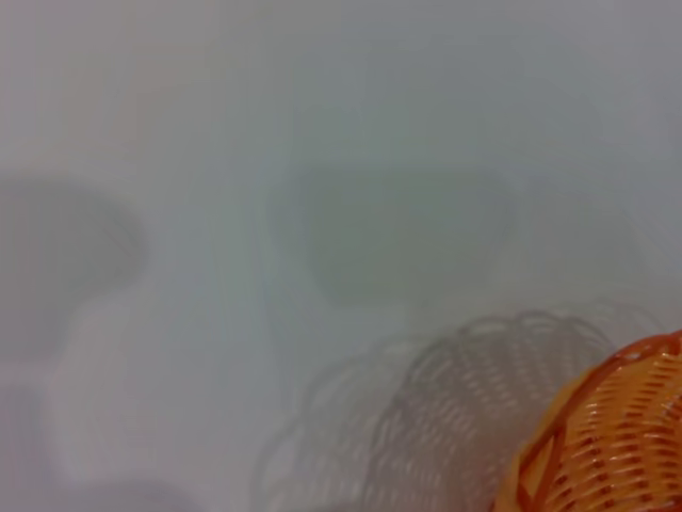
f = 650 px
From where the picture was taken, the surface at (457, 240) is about 25.5 centimetres away.
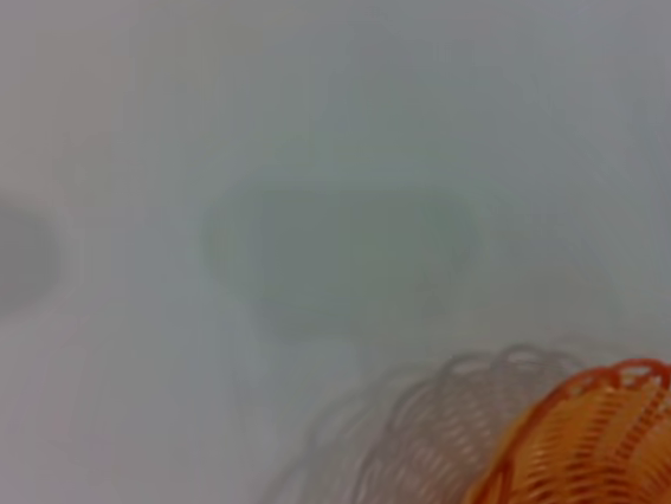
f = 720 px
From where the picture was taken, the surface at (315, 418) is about 21.5 centimetres away.
